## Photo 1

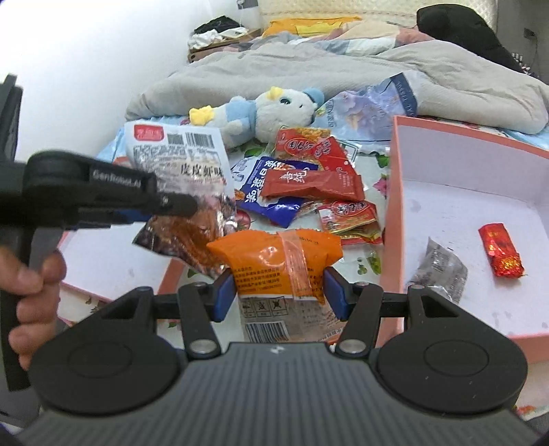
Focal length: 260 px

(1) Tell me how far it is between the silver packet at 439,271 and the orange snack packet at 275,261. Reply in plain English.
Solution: I get 22.8 cm.
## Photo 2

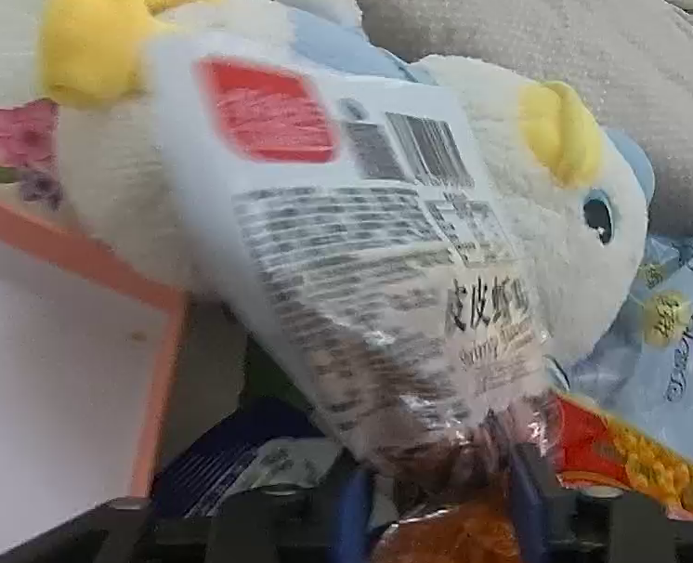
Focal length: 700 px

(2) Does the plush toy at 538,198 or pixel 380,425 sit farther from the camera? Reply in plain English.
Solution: The plush toy at 538,198.
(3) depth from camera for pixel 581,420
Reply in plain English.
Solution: About 22.4 cm.
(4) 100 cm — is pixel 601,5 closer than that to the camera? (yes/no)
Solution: yes
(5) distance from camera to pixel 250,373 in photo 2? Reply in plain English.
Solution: 24.4 cm, roughly.
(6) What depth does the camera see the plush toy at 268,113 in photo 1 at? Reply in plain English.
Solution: 45.7 cm, roughly.
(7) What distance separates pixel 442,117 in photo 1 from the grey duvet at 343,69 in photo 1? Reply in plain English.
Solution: I'd say 29.6 cm.
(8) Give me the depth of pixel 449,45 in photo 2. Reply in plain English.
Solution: Looks like 32.8 cm.
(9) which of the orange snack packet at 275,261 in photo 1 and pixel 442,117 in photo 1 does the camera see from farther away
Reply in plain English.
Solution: Pixel 442,117 in photo 1 is the more distant one.
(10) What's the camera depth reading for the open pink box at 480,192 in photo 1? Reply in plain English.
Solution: Roughly 34.9 cm from the viewpoint.
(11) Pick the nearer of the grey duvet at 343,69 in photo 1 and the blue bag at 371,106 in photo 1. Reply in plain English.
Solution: Should be the blue bag.
